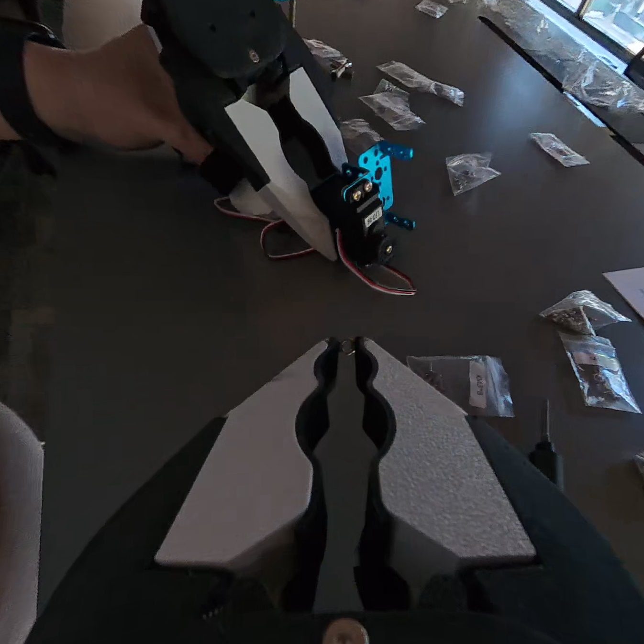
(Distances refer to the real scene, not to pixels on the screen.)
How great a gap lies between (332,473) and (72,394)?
0.132m

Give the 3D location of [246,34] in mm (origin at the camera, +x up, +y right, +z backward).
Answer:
(148, -38, -236)

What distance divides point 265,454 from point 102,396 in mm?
146

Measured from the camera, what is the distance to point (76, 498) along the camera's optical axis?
0.162 m

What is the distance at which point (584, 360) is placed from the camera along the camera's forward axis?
24.0 cm

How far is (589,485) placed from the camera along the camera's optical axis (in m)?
0.188

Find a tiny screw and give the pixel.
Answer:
(346, 348)

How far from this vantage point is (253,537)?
0.063 metres

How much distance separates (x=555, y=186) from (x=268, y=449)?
1.388 ft

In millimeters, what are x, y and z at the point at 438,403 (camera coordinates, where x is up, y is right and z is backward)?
(-22, 30, -95)

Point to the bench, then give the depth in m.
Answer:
(191,314), 0.233 m

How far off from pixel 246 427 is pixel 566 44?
791 millimetres

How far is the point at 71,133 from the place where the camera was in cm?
29.0

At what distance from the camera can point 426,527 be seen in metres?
0.063

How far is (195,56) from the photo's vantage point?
0.217 m

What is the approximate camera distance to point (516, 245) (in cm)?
31.9
